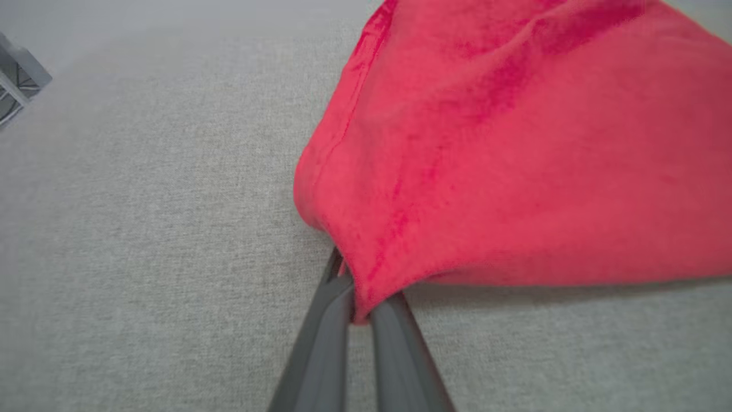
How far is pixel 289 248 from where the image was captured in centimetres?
13.3

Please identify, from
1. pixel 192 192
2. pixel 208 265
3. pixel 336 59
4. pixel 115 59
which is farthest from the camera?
pixel 115 59

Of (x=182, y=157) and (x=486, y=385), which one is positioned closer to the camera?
(x=486, y=385)

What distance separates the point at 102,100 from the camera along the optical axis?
21.3 centimetres

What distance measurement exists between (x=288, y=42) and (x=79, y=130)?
179 mm

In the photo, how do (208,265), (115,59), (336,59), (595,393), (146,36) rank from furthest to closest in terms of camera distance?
(146,36), (115,59), (336,59), (208,265), (595,393)

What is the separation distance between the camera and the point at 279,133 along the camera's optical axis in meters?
0.176

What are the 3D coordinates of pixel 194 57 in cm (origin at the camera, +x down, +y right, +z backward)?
(-14.4, -15.5, -24.3)

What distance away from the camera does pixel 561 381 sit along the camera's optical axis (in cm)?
10.4

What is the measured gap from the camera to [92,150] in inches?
7.01

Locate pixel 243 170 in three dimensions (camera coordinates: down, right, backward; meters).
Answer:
(-0.027, -0.071, -0.160)

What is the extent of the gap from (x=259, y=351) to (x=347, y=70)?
0.562 feet

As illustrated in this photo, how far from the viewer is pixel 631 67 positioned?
0.133 m

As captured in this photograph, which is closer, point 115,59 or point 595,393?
point 595,393

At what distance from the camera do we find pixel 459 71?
0.139 metres

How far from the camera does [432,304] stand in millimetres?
121

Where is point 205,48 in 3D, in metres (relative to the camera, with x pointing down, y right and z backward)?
(-0.157, -0.150, -0.252)

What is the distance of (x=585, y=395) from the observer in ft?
0.333

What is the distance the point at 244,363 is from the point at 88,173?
162mm

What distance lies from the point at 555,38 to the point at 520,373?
163 millimetres

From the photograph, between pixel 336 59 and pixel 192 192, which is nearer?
pixel 192 192

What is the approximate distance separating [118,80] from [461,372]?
1.097ft
